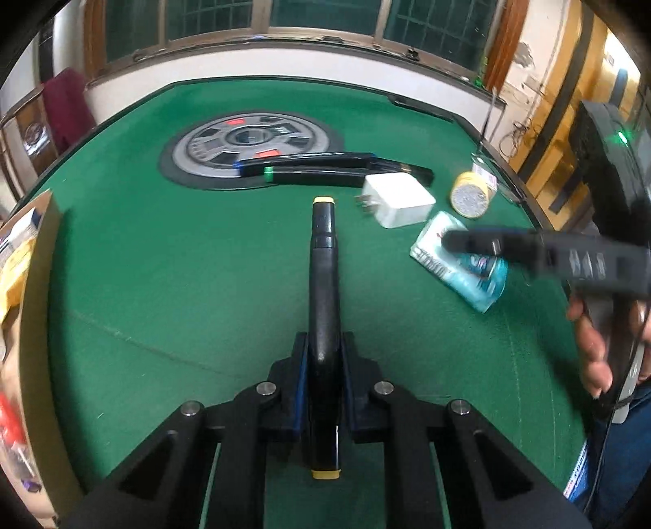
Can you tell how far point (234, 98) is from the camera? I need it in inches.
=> approx. 14.8 inches
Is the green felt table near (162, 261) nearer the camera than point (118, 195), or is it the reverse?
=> the green felt table near (162, 261)
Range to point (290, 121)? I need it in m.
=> approx. 0.309 metres
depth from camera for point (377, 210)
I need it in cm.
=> approx. 19.8 centimetres
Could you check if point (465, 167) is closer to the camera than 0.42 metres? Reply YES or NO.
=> YES
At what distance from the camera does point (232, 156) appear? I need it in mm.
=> approx. 235 millimetres
